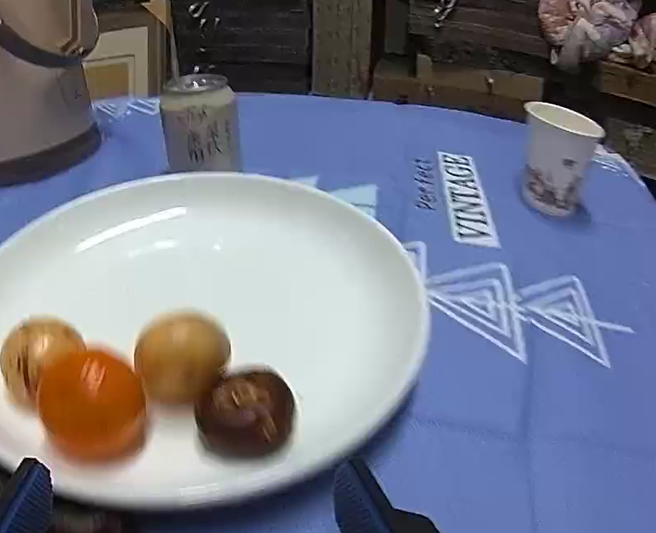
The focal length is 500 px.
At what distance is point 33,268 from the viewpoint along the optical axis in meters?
0.280

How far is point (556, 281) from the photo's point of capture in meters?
0.333

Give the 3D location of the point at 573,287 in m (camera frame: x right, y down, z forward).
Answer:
(0.178, 0.008, 0.329)

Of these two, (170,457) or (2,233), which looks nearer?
(170,457)

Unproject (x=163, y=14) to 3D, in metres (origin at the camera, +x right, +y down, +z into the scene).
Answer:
(-0.410, -0.729, 1.238)

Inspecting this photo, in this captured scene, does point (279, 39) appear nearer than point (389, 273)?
No

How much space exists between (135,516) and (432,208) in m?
0.319

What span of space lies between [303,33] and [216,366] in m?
1.273

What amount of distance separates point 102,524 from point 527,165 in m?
0.420

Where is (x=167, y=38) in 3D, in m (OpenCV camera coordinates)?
(-0.413, -0.668, 1.285)

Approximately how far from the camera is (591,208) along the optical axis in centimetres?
43.5

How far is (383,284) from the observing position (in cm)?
28.0

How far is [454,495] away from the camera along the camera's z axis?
19.7 centimetres

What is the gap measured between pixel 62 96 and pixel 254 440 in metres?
0.423

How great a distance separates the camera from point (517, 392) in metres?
0.248

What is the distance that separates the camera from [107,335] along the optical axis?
25.6 cm

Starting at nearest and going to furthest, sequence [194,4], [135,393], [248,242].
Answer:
[135,393]
[248,242]
[194,4]

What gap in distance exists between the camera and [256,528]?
17.7cm

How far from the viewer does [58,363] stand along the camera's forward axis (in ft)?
0.596

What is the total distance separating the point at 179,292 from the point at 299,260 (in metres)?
0.078

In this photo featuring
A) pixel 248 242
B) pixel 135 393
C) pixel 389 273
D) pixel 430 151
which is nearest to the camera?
pixel 135 393

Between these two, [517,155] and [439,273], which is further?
[517,155]

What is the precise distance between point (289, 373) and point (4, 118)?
1.291 feet
